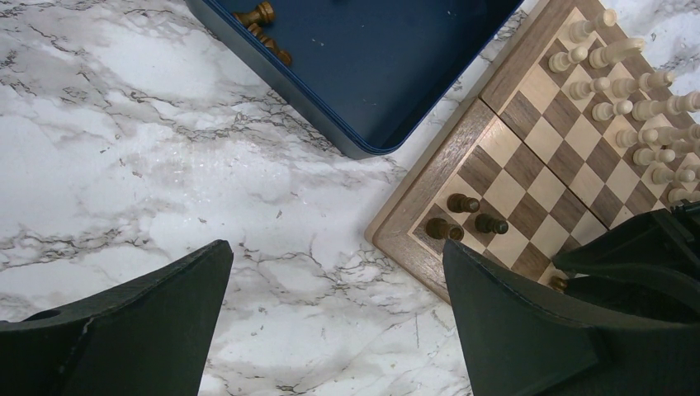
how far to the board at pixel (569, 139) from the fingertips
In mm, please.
262 millimeters
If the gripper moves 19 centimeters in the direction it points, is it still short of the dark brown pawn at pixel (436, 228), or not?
No
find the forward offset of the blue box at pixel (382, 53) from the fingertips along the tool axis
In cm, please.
19.3 centimeters
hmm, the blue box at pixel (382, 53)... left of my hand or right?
Right
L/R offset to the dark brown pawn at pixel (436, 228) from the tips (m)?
Right: 0.071 meters
